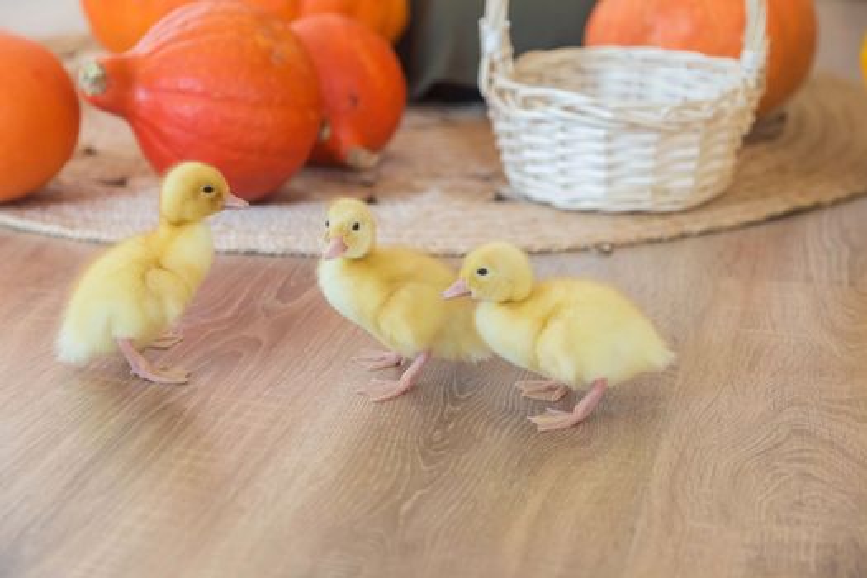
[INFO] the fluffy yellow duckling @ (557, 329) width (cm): 6.7
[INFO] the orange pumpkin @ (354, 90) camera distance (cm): 139.1
